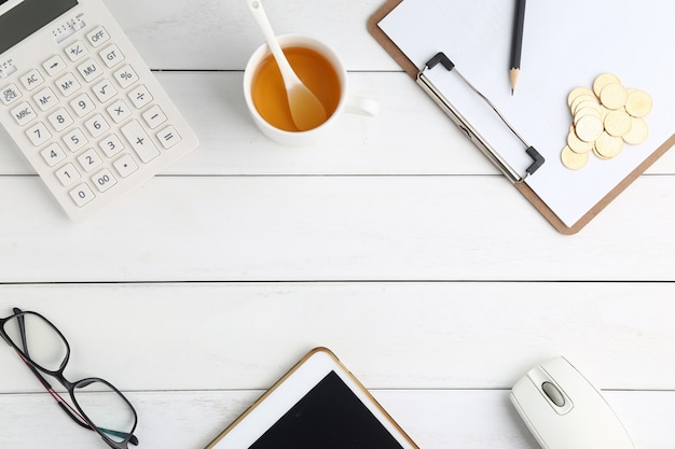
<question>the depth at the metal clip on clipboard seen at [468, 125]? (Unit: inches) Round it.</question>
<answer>roughly 30 in</answer>
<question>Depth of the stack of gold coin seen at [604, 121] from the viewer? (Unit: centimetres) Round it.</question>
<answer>roughly 77 cm</answer>
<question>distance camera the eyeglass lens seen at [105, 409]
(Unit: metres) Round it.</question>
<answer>roughly 0.76 m</answer>
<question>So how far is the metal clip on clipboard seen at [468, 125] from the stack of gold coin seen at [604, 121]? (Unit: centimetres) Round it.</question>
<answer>roughly 10 cm</answer>
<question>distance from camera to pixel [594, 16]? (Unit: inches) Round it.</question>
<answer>roughly 31 in</answer>
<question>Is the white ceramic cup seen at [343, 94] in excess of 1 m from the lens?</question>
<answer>no</answer>
